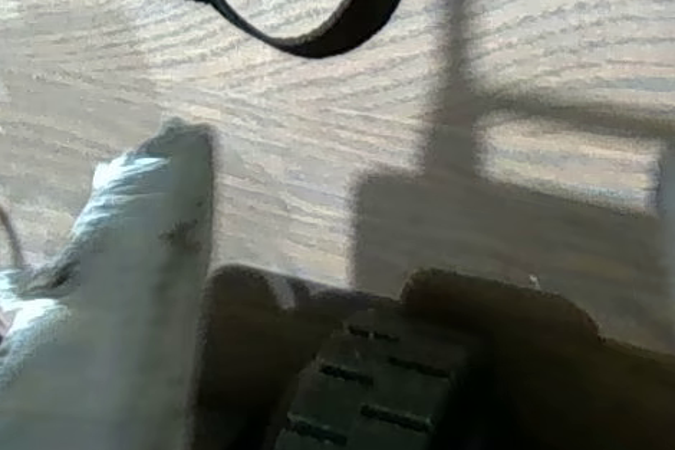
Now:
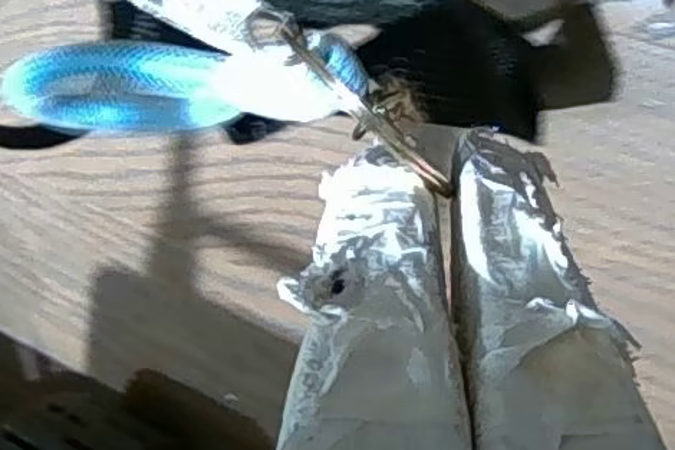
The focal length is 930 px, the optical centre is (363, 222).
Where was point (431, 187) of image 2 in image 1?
moved
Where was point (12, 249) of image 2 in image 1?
[250, 178]
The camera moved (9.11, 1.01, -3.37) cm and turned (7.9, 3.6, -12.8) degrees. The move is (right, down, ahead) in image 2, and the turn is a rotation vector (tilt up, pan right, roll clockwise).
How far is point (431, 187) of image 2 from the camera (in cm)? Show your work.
Match in image 1: it moved, so can't triangulate
Estimated depth ≈ 10.7 cm
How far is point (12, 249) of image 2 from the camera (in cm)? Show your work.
Match in image 1: (250, 178)
Lens distortion: small
Corrected for the turn = (250, 178) rotated by (-7.9, -3.6, 12.8) degrees = (189, 275)
Disparity in x = 189 − 12 = 177 px
Pixels from centre = 189 − 363 = -174 px
Depth = (focal length × move right − pixels from centre × move ahead) ÷ disparity = (930 × 9.11 − (-174) × (-3.37)) ÷ 177 = (8472.3 − 586.38) ÷ 177 = 7885.92 ÷ 177 = 44.6 cm
